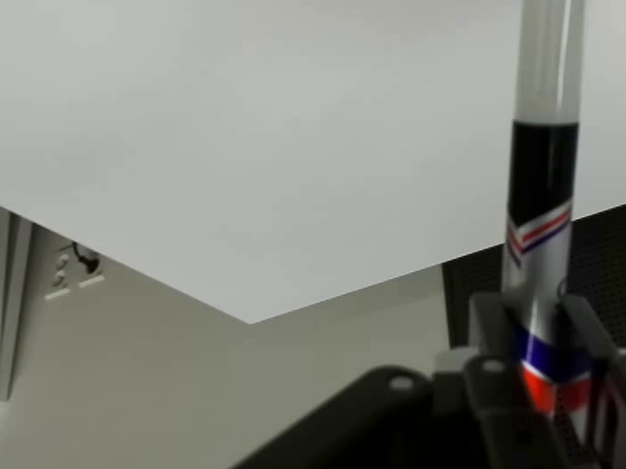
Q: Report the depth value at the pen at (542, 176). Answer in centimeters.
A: 14.1cm
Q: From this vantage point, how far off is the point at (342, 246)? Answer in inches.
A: 24.1in
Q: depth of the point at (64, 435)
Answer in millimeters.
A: 1378mm
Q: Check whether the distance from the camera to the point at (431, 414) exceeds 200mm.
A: No
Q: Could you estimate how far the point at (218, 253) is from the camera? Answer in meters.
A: 0.625m
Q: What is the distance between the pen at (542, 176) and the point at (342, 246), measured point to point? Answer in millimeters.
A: 473mm
